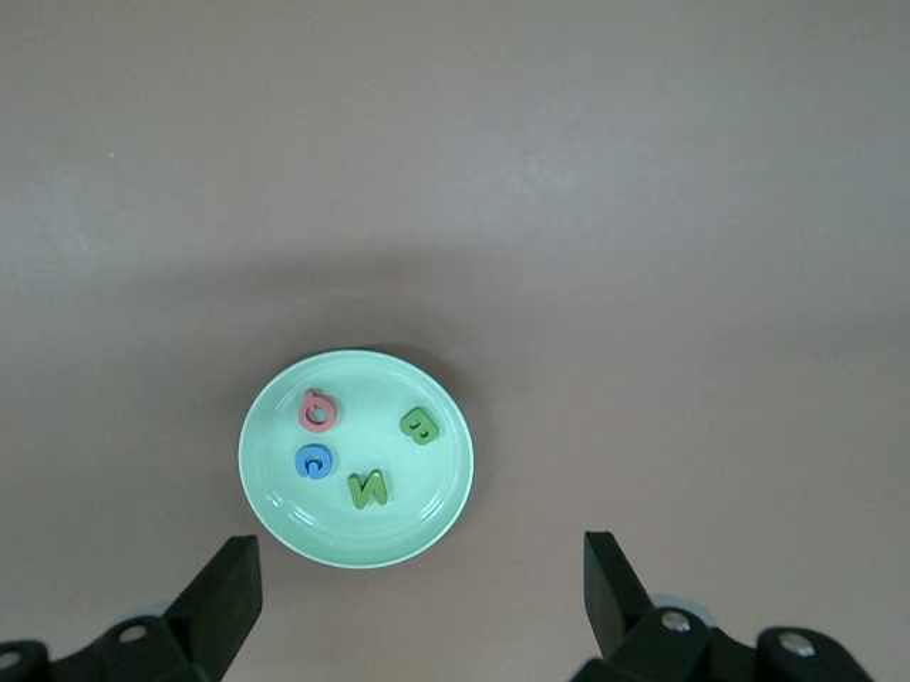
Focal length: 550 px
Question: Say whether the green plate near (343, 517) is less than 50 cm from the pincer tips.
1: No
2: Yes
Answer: 2

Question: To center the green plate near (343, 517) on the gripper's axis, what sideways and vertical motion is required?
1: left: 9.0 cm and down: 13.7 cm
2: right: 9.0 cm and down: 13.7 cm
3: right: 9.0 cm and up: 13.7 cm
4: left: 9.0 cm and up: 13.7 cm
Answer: 1

